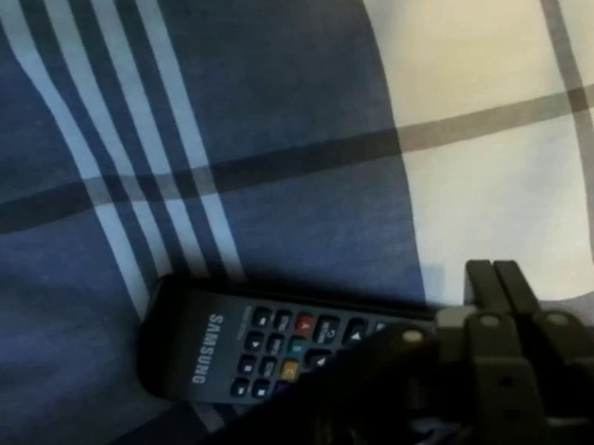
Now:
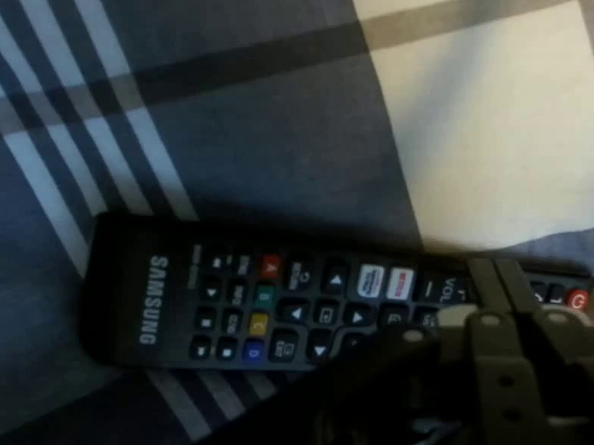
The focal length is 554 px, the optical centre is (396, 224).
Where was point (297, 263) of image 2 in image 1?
[326, 322]
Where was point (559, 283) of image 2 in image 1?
hidden
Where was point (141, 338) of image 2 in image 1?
[194, 379]
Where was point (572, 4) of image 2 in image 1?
[568, 117]
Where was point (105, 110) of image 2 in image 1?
[184, 194]
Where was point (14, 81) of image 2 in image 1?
[111, 166]
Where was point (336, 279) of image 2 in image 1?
[356, 336]
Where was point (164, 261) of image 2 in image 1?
[220, 319]
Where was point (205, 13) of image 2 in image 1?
[273, 118]
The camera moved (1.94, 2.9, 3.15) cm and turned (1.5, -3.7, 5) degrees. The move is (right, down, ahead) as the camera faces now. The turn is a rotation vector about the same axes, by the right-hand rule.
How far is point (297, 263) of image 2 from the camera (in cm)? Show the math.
Match in image 1: (326, 322)
Lens distortion: small
Corrected for the turn = (326, 322) rotated by (-1.5, 3.7, -5) degrees = (371, 341)
Parallax in y = 341 - 263 = 78 px
Pixels from centre = 341 - 224 = 117 px
Depth = (focal length * move down - pixels from centre * move ahead) / parallax = (554 * 2.9 - 117 * 3.15) / 78 = (1606.6 - 368.55) / 78 = 1238.05 / 78 = 15.9 cm
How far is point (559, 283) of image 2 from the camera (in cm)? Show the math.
Match in image 1: hidden, so can't triangulate
Depth by eye: about 19.4 cm
